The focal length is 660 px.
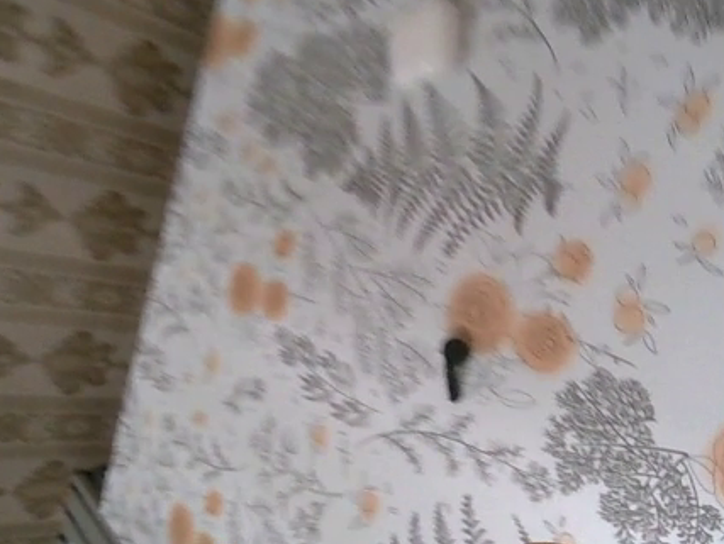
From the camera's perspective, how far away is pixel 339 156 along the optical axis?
43.6cm

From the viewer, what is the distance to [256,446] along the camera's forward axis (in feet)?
1.507

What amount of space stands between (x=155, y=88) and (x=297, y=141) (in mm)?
239

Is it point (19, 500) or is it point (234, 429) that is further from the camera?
point (19, 500)

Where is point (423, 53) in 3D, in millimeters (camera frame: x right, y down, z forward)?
(35, -126, 391)

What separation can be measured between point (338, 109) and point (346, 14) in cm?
6.4

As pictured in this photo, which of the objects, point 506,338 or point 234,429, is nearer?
point 506,338

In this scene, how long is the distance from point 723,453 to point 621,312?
0.069 meters

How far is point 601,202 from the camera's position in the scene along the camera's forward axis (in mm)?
298

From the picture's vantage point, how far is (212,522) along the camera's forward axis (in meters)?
0.488

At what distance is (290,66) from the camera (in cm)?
49.0

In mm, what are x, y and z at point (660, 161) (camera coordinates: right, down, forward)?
(126, -46, 281)

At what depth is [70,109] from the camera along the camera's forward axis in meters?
0.598

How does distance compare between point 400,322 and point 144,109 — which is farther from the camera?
point 144,109

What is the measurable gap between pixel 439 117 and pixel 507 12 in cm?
6.3

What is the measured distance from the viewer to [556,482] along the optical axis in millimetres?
292

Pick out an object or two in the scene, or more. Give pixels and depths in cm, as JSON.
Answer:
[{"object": "floral table", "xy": [711, 222], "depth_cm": 26.2}]

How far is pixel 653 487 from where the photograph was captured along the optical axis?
26.1cm
